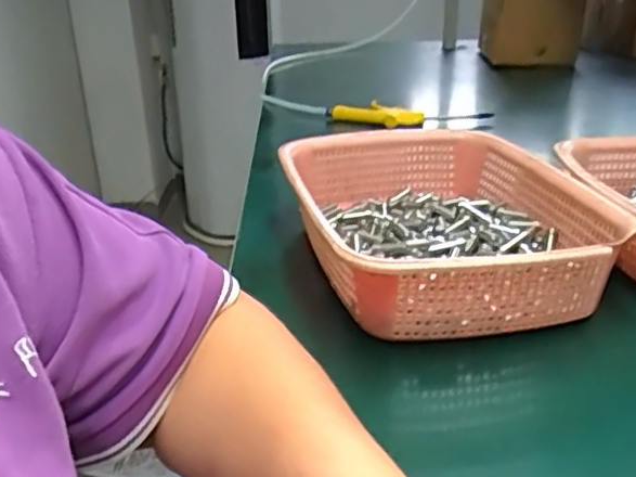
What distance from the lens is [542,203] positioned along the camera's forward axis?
56.8cm

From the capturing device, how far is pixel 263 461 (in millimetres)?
262

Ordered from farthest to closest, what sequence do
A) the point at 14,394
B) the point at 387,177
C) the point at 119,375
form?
the point at 387,177 → the point at 119,375 → the point at 14,394

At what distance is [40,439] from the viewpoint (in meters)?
0.24

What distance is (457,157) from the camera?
67.0 centimetres

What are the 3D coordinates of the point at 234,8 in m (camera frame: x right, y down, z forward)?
(-0.268, -0.739, 2.163)

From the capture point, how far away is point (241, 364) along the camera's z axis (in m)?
0.30

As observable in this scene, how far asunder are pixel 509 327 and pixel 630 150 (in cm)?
29.0

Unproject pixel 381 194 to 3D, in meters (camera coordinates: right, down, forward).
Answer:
(0.063, -0.044, 0.667)

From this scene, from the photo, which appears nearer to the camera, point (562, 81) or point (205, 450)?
point (205, 450)

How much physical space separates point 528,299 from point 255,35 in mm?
1893

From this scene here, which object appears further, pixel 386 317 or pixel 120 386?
pixel 386 317

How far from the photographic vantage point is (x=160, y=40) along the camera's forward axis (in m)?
2.67

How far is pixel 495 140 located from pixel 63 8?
201.2cm

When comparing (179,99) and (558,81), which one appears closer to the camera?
(558,81)

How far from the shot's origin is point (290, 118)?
112.8cm

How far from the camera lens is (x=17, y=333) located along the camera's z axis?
0.23m

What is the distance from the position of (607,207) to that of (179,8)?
2.12 m

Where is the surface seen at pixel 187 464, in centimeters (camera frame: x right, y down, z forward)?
(-6.0, 10.4, 31.0)

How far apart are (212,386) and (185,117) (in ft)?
7.28

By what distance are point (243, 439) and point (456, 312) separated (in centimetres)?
19.6

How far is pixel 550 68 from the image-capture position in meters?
1.41

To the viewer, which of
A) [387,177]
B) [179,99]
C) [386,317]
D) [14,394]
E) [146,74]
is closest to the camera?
[14,394]
